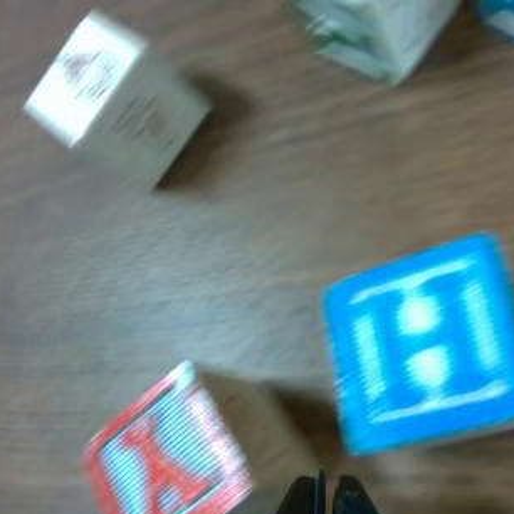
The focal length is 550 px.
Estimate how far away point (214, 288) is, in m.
0.14
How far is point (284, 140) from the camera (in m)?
0.15
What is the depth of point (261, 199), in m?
0.15
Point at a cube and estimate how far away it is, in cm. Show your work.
Pixel: (439, 370)
Edges: (413, 255), (450, 440)
Span in pixels = sqrt((450 - 413)**2 + (440 - 255)**2) = 189 px
True span ~ 3.1 cm
Depth = focal length * true span / span in pixels = 550 * 3.1 / 189 = 9.0 cm
